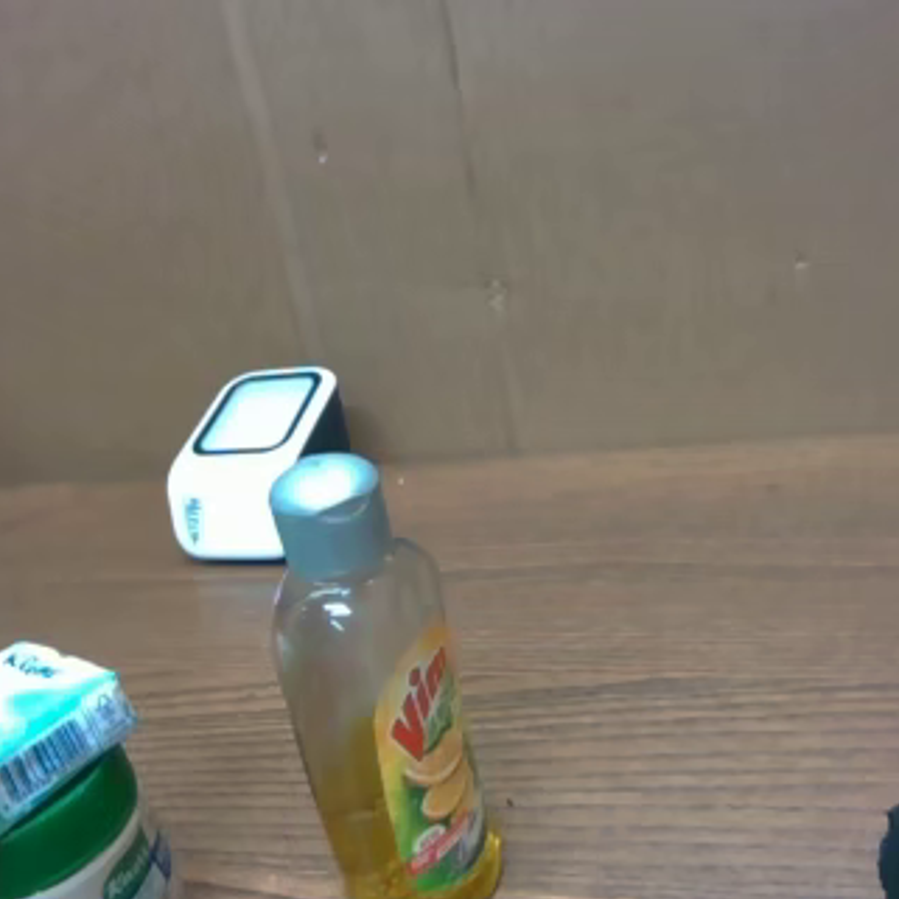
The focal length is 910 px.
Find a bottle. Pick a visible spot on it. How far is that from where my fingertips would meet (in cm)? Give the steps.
Where the fingertips would meet: pixel (452, 833), depth ≈ 9.5 cm
Bottle: pixel (365, 667), depth ≈ 25.5 cm
Ahead = object depth − fingertip depth = 25.5 − 9.5 = 16.0 cm
Right of the fingertips ≈ -2.5 cm
Down from the fingertips ≈ 1.2 cm
Straight-line distance = √(ahead² + right² + down²) = √(16.0² + (-2.5)² + 1.2²) = 16.2 cm
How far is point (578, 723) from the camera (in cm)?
38.4
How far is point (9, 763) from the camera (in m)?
0.257
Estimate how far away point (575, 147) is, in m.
0.552
